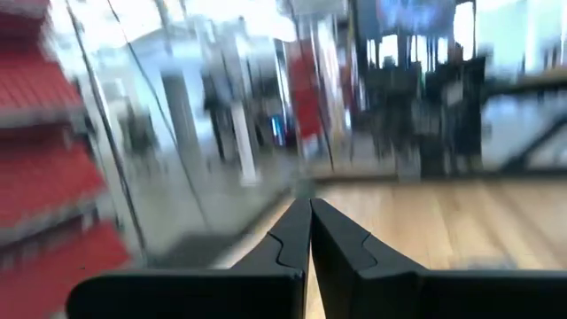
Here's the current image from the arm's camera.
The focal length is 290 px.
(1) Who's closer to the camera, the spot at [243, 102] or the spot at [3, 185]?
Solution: the spot at [3, 185]
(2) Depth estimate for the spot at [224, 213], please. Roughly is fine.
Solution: 258 centimeters
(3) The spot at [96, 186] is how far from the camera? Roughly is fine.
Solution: 116 centimeters
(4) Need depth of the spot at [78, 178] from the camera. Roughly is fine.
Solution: 112 centimeters
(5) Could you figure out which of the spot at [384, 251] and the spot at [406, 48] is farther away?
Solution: the spot at [406, 48]
